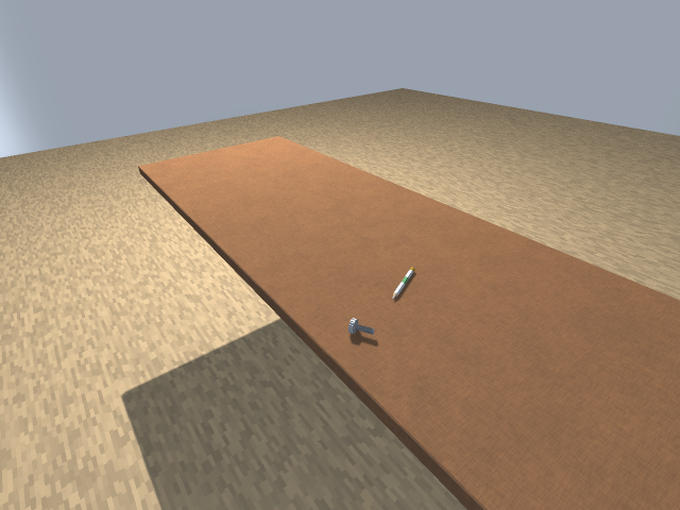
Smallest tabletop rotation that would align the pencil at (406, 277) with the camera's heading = 29°
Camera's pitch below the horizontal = 32°
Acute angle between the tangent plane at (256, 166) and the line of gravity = 90°
